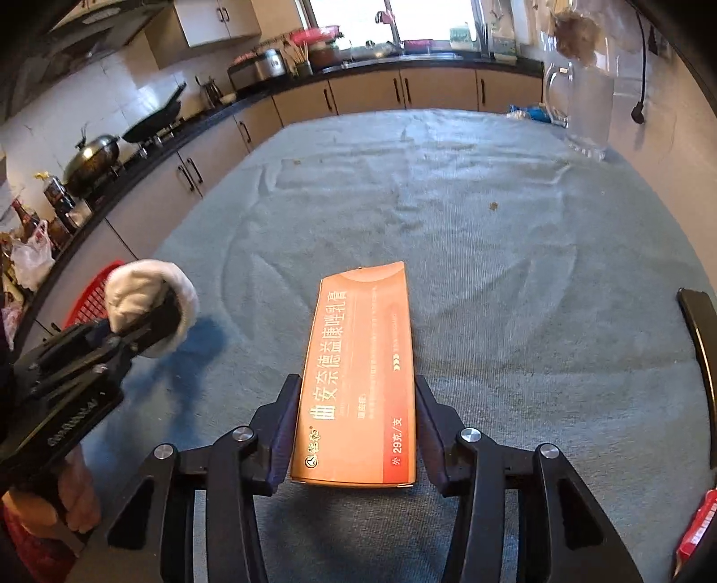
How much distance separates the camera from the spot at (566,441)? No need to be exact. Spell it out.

Nine centimetres

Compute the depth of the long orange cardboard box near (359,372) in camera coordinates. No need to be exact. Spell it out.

Eleven centimetres

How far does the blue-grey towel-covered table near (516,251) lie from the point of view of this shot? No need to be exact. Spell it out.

Seventeen centimetres

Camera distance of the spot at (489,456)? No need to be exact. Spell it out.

Six centimetres

